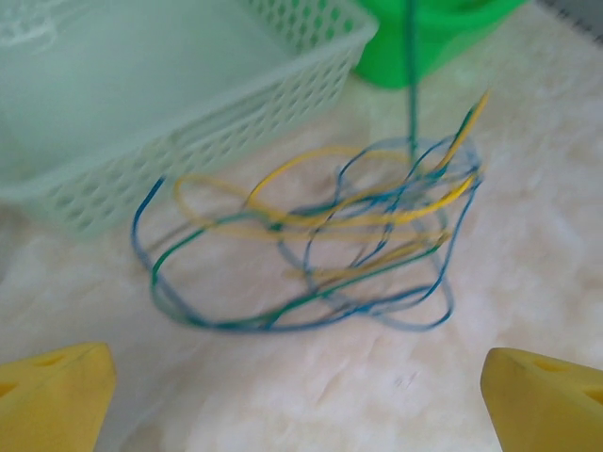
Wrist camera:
[request] Give the two-axis move, ignoring depth, that centers the gripper on the white basket at pixel (126, 93).
[reply] Left by 14.2 cm, up by 3.9 cm.
[request] Which way and how far, horizontally and vertically, to line the fingers up with the green basket at pixel (450, 25)?
[reply] Right by 10.1 cm, up by 8.6 cm.
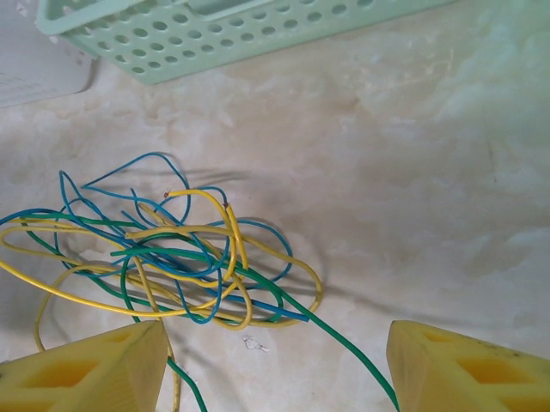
[request] Give the two-axis move, ignoring depth, that centers the gripper on the pale green basket at pixel (161, 40).
[reply] Left by 7.4 cm, up by 7.7 cm.
[request] Which way and how far, horizontally and vertically, to line the fingers up with the white basket at pixel (43, 66)?
[reply] Left by 17.3 cm, up by 6.0 cm.
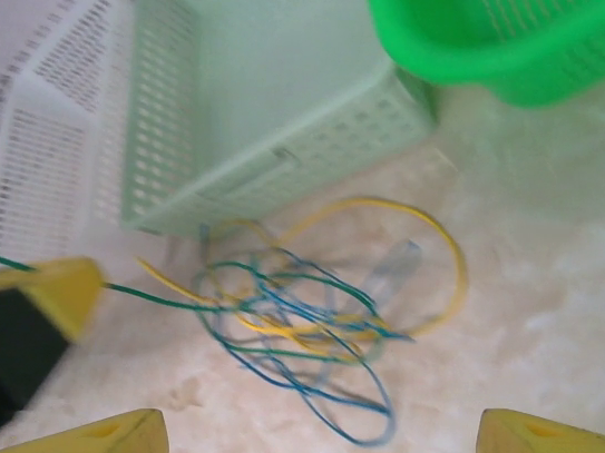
[request] Give the two-axis move, ignoring depth, that centers the gripper on the bright green basket at pixel (536, 48).
[reply] Right by 8.2 cm, up by 7.5 cm.
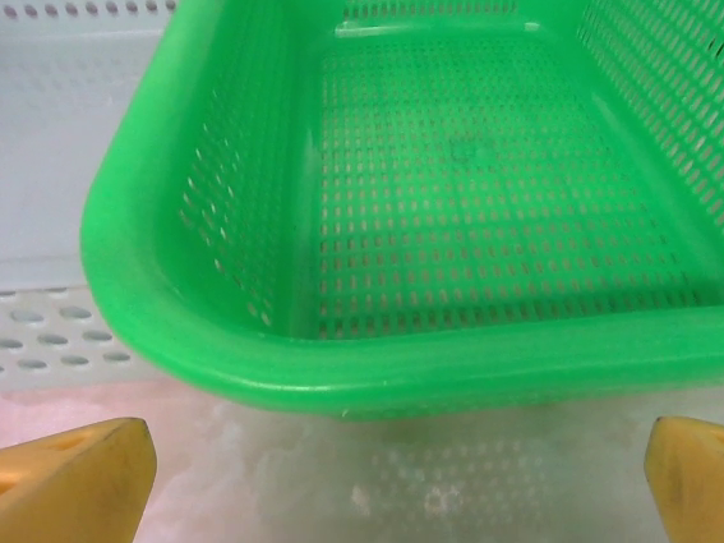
[request] Give the two-axis move, ignoring depth, that centers the gripper on the white basket at pixel (82, 10).
[reply] Left by 24.2 cm, up by 7.4 cm.
